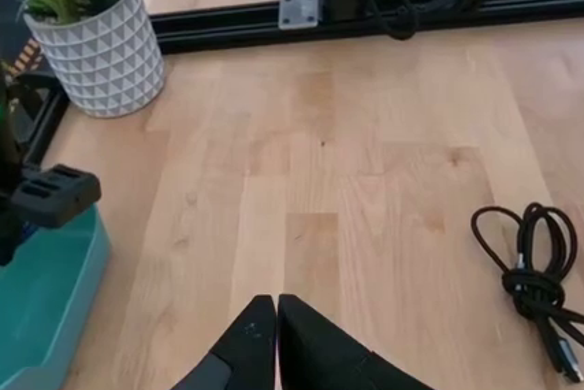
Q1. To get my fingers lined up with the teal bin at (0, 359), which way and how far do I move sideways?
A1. Roughly 8.5 inches to the left for the teal bin at (0, 359).

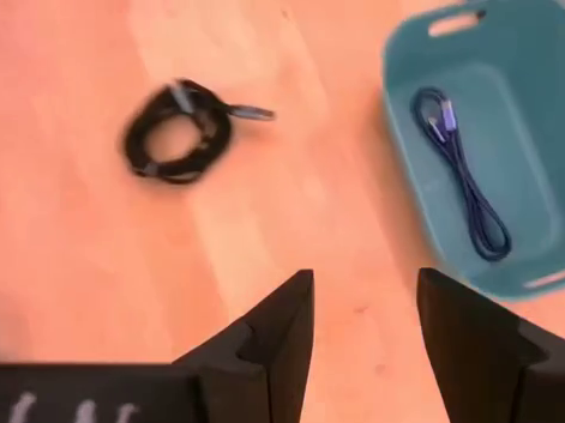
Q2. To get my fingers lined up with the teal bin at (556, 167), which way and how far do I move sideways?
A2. Roughly 6.9 inches to the right for the teal bin at (556, 167).

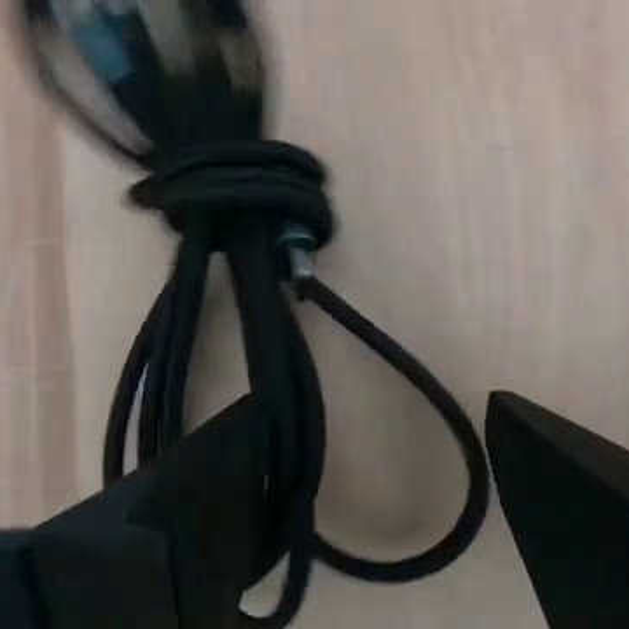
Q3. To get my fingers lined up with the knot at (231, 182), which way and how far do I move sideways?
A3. Roughly 1.1 inches to the left for the knot at (231, 182).

